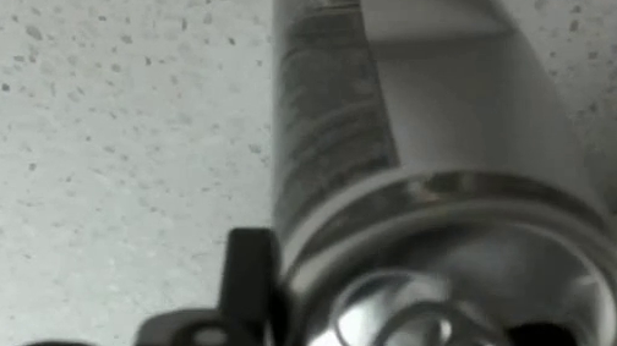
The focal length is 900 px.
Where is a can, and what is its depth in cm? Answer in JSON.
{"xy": [458, 264], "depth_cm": 13.8}
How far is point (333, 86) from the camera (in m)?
0.171
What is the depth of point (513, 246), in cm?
13.7
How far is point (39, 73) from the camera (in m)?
0.278
